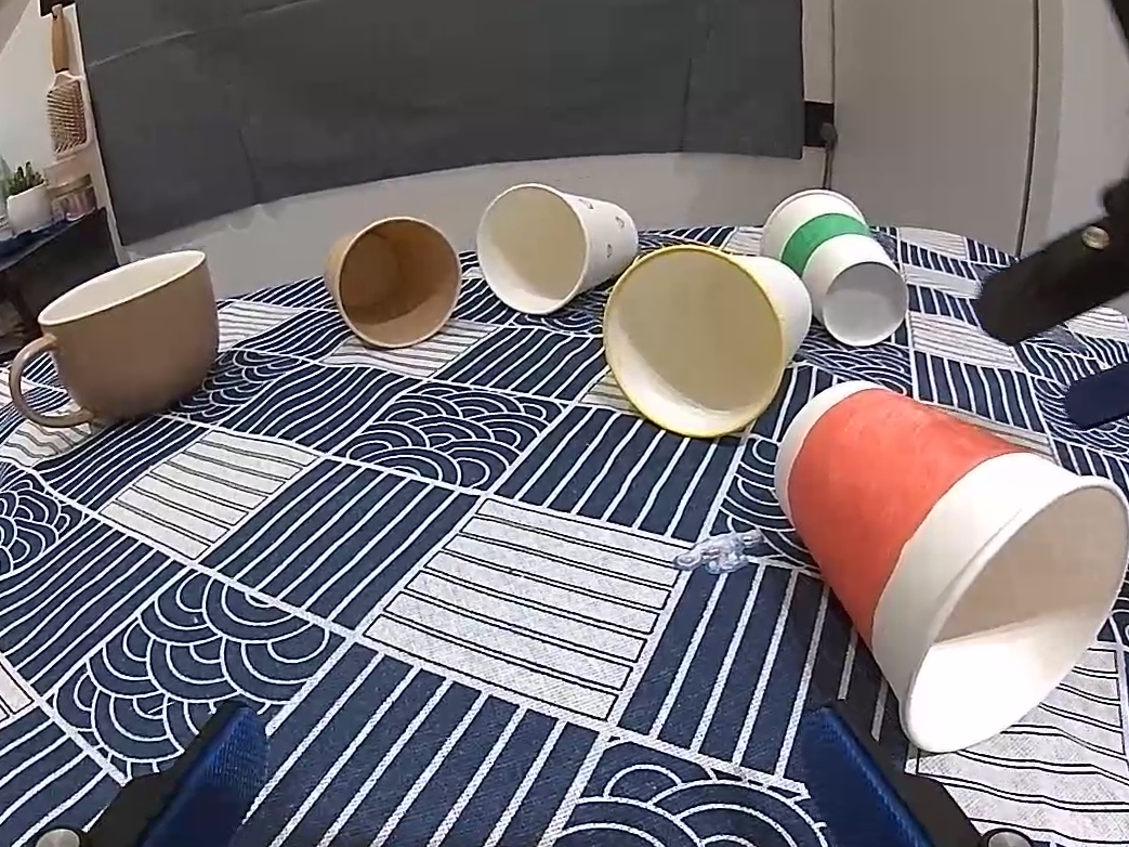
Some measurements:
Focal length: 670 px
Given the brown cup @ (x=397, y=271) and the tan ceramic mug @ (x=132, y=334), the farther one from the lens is the brown cup.
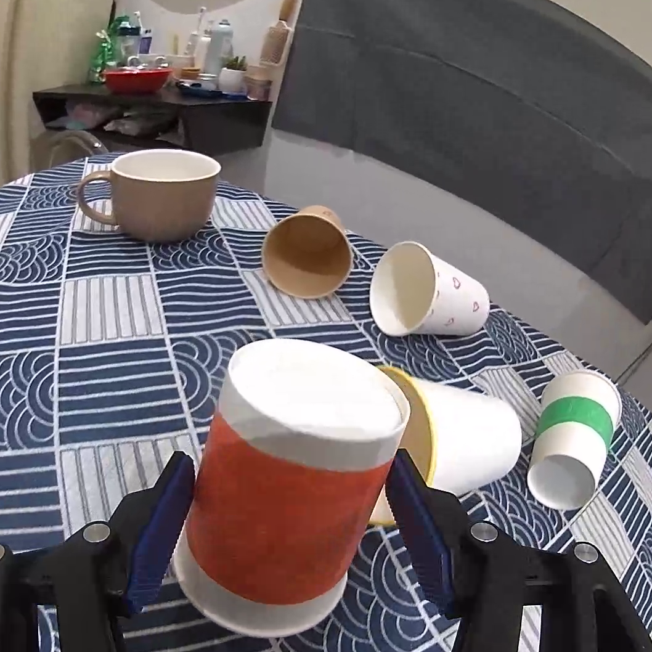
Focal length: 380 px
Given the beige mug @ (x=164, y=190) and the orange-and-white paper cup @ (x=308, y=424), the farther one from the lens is the beige mug.
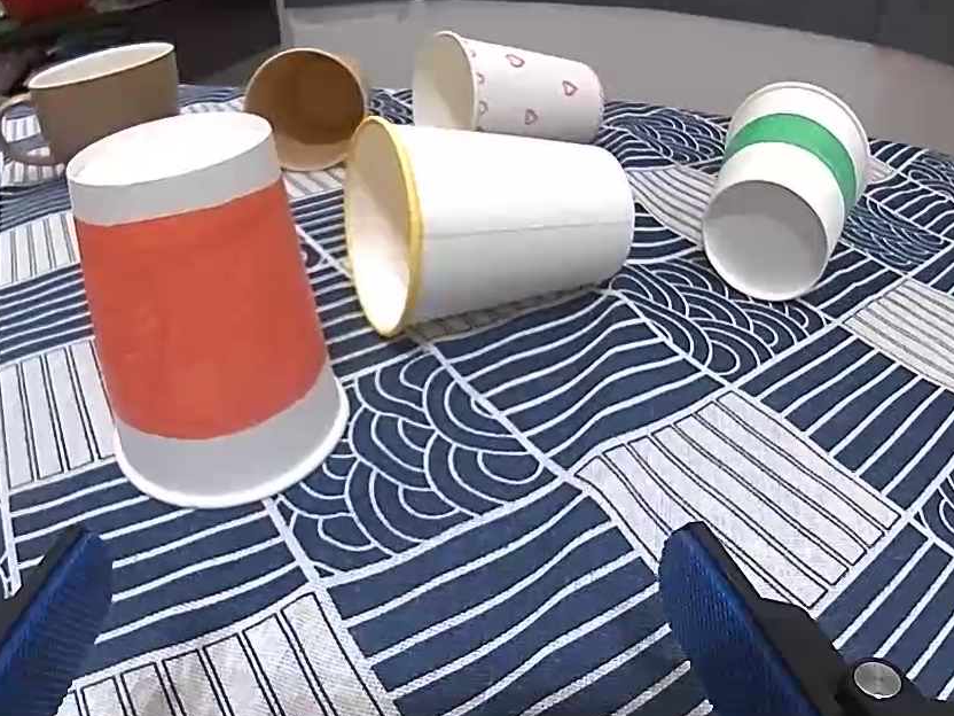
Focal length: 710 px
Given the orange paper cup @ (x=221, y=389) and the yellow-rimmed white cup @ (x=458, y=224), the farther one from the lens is the yellow-rimmed white cup.
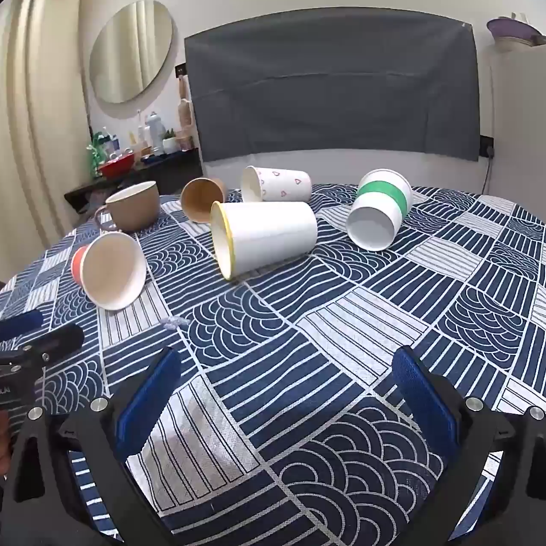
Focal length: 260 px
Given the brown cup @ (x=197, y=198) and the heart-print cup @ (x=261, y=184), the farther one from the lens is the brown cup.
